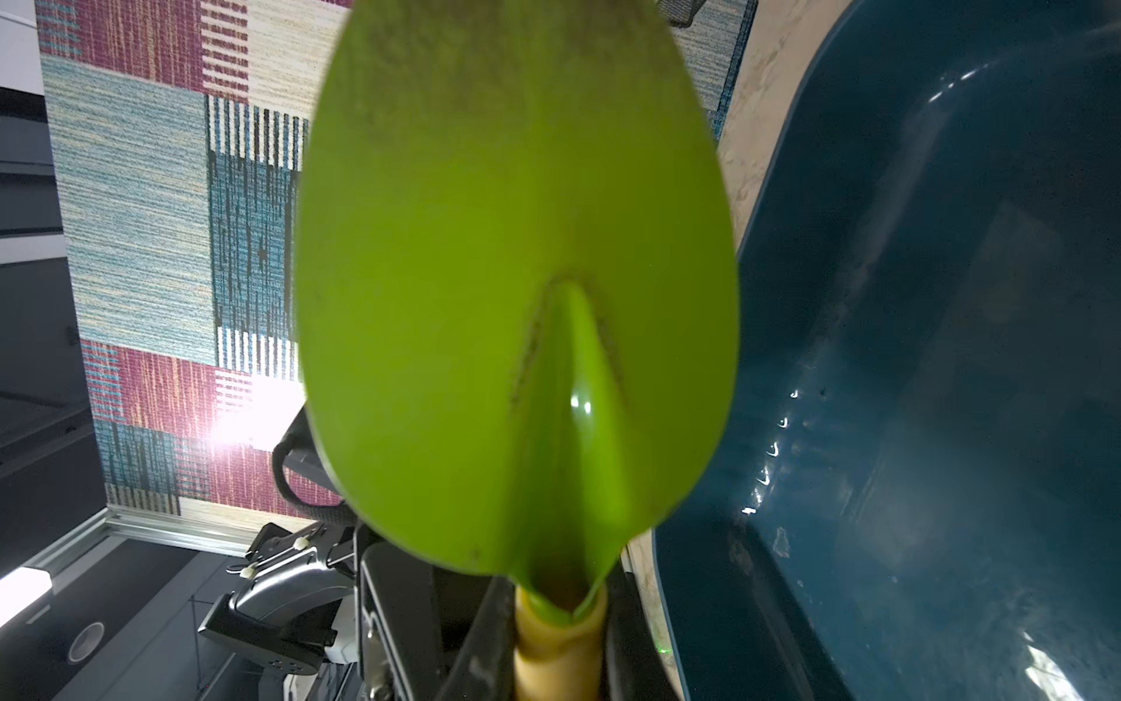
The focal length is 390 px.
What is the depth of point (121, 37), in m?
0.54
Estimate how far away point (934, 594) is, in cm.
17.5
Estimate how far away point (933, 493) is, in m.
0.18
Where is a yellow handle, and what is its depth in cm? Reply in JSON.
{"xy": [558, 653], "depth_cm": 6.7}
